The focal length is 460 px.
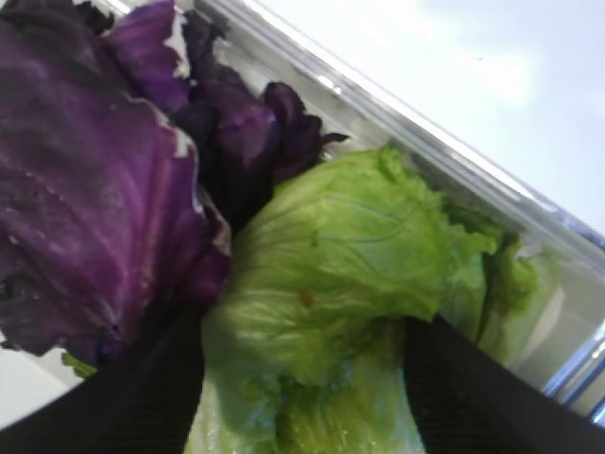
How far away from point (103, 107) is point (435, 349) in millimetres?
91

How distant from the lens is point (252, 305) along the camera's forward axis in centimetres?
11.9

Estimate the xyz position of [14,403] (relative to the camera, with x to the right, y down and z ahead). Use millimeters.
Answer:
(-108, 71, 173)

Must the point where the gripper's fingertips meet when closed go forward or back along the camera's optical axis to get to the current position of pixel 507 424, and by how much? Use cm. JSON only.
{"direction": "back", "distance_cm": 5.1}

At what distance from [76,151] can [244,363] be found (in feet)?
0.217

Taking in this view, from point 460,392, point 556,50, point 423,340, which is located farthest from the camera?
point 556,50

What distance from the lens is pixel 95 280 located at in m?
0.111

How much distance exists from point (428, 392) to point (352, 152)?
0.059m

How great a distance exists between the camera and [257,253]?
0.120 meters

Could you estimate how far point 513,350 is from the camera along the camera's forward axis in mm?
111

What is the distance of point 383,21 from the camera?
0.144 meters

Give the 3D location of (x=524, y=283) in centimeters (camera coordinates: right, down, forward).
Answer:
(5.1, 1.6, 10.8)

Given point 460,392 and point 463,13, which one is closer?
point 460,392

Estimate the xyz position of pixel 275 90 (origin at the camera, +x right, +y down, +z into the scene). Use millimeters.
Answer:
(-8, -32, 122)

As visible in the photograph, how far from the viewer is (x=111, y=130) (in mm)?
106

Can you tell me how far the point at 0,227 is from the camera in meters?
0.111

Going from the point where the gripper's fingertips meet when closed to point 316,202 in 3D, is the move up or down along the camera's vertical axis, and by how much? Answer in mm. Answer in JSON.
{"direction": "up", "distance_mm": 35}

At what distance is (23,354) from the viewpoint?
17.0 cm

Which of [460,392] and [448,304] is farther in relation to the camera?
[448,304]

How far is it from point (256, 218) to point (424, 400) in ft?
0.196

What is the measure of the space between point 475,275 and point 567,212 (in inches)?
2.37

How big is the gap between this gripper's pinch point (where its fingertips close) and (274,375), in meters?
0.012

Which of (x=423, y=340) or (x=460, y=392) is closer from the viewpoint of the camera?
(x=460, y=392)

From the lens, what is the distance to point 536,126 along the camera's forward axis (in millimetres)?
143

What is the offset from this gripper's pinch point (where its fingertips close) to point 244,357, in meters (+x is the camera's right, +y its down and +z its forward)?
(-0.016, 0.005, 0.001)

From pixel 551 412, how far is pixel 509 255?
44 mm

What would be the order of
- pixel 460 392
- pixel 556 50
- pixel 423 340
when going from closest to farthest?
pixel 460 392, pixel 423 340, pixel 556 50
